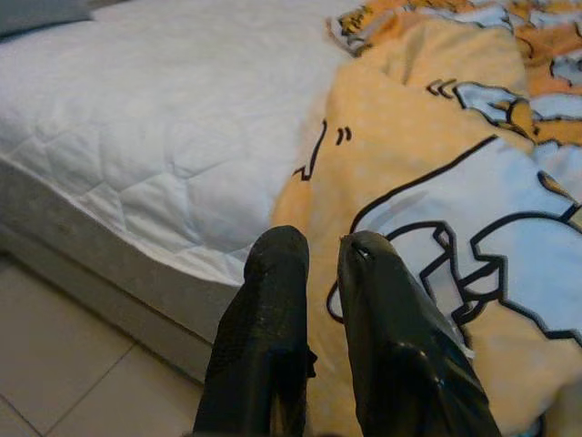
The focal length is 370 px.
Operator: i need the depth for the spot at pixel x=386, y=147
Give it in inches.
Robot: I'd estimate 14.2 inches.
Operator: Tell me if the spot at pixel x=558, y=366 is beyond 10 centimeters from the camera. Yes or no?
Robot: yes
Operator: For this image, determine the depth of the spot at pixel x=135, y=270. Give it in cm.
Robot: 60.8 centimeters from the camera.
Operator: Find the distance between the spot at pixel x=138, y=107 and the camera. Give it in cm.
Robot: Depth: 60.5 centimeters.
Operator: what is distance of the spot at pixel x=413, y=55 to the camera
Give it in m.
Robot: About 0.510 meters.
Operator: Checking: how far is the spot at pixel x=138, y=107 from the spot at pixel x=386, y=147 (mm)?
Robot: Looks like 439 millimeters.
